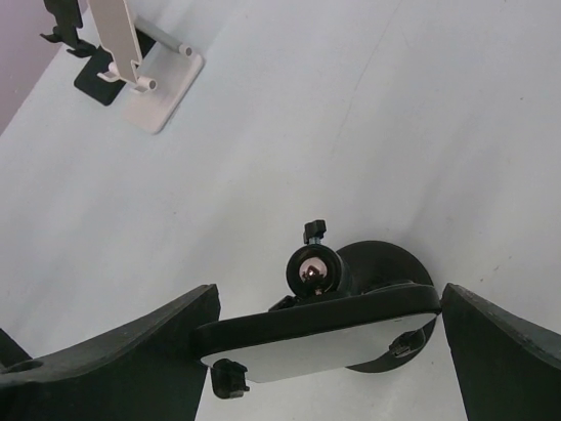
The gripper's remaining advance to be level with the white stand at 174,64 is 39.3 centimetres.
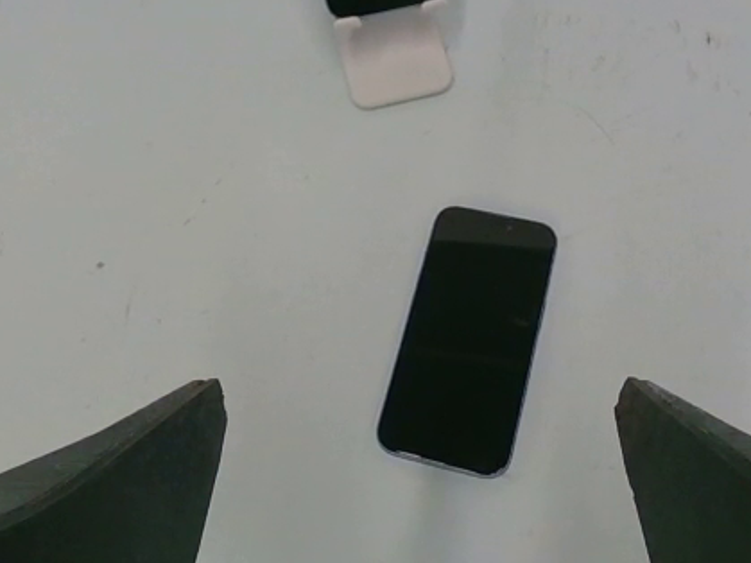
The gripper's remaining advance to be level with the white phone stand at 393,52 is 33.1 centimetres.
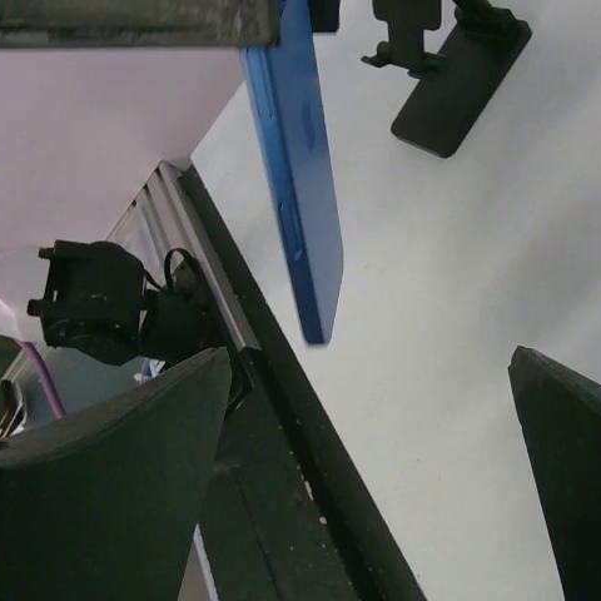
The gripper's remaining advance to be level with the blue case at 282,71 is 5.9 centimetres.
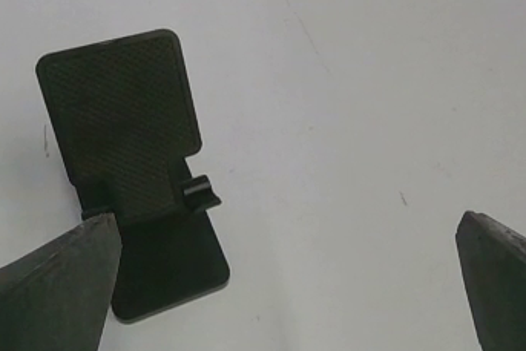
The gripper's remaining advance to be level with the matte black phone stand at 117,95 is 12.3 centimetres.
